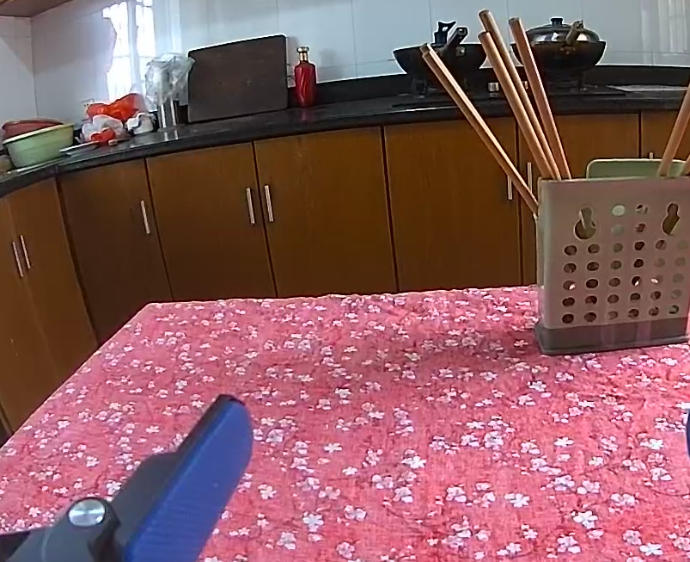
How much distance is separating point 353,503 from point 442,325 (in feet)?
0.742

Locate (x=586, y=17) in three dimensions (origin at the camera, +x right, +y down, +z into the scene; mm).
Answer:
(898, -1038, 1720)

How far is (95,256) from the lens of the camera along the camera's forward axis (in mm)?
1738

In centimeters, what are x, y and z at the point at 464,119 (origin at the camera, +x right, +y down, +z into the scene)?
(32.4, -45.4, 140.6)

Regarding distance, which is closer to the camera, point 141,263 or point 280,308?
point 280,308

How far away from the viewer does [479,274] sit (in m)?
1.569

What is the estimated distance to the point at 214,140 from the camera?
1530mm

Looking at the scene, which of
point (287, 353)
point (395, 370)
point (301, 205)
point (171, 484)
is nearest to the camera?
point (171, 484)

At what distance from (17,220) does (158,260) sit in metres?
0.514

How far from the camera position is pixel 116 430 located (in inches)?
14.88

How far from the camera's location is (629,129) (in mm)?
1339

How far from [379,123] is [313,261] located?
460 millimetres

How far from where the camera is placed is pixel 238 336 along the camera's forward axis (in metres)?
0.509

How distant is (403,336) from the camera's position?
0.469 metres

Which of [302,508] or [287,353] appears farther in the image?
[287,353]

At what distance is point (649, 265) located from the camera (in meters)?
0.354

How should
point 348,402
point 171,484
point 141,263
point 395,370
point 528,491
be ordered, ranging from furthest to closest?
1. point 141,263
2. point 395,370
3. point 348,402
4. point 528,491
5. point 171,484

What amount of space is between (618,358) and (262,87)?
1851 millimetres

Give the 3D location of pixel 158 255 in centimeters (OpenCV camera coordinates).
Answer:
(-62.9, -7.8, 169.1)

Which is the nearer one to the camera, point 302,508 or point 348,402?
point 302,508

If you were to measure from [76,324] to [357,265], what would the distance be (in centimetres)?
105.8

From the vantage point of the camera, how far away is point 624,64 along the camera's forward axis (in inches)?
69.25

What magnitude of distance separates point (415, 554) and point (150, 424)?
235mm
